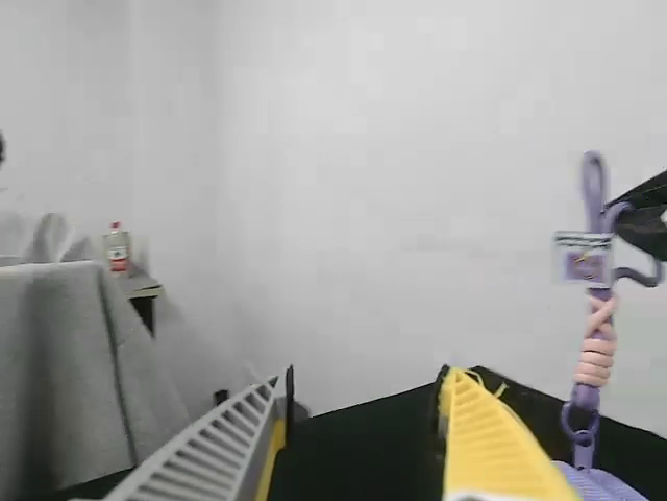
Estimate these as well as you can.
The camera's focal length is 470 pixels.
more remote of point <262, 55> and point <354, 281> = Point <262, 55>.
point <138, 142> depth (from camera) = 1.76 meters.
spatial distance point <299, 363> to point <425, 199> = 0.72 meters.
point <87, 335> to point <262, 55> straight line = 1.16 meters.
